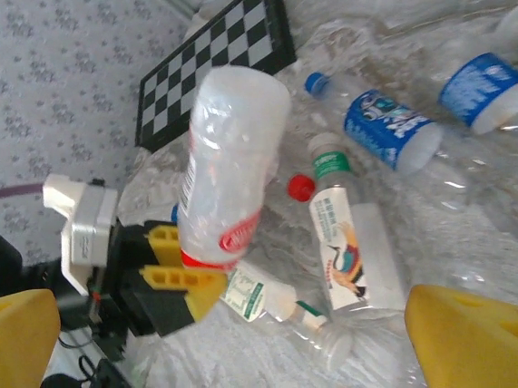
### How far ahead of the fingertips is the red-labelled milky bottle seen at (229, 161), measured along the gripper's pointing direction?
111 millimetres or so.

